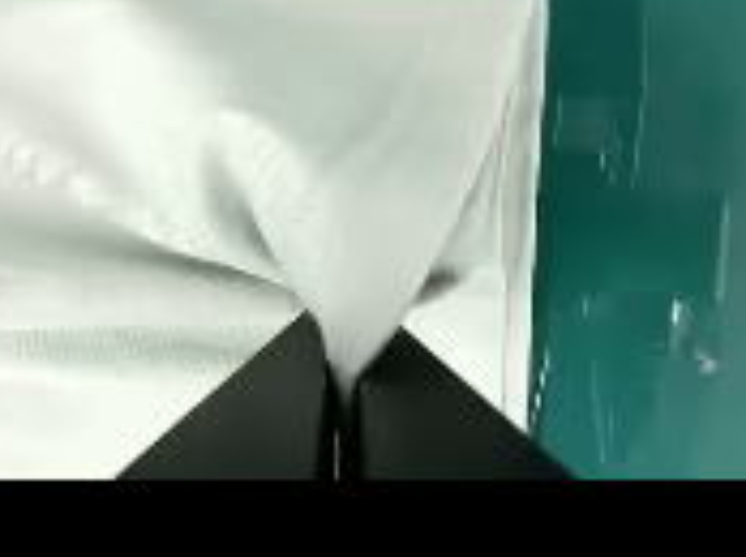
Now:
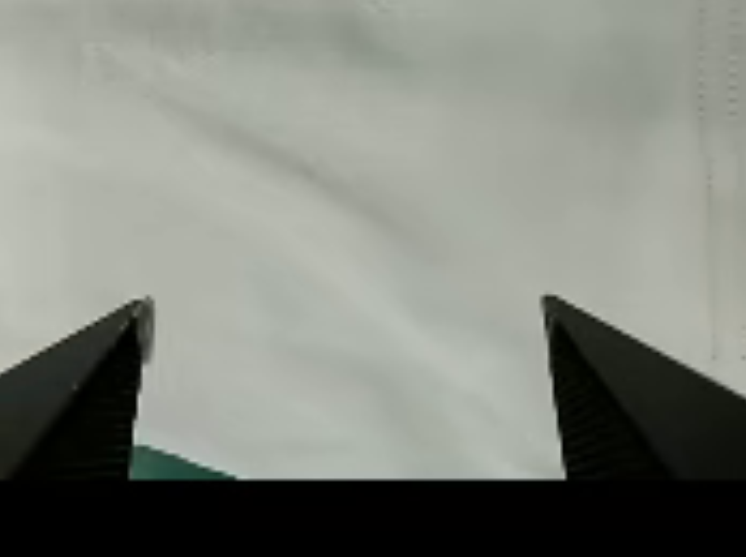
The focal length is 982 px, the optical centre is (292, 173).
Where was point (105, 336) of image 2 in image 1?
on the gripper
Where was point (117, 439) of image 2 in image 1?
on the gripper
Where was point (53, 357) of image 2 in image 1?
on the gripper
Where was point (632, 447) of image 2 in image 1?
on the gripper
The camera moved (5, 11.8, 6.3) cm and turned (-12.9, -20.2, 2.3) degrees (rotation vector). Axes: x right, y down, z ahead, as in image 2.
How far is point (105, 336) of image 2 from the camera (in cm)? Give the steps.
In image 1: it moves with the camera, so can't triangulate
Depth by eye: about 14.9 cm
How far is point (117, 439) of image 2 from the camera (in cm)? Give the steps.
In image 1: it moves with the camera, so can't triangulate
Depth by eye: about 15.2 cm
